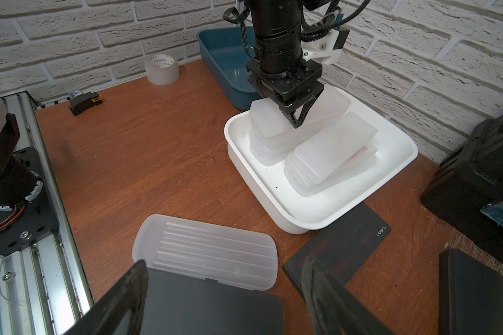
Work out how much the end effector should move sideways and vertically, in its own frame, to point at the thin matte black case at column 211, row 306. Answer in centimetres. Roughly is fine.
Left: 2 centimetres, then down: 18 centimetres.
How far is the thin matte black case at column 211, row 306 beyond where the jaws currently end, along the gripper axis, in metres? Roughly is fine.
Approx. 0.08 metres.
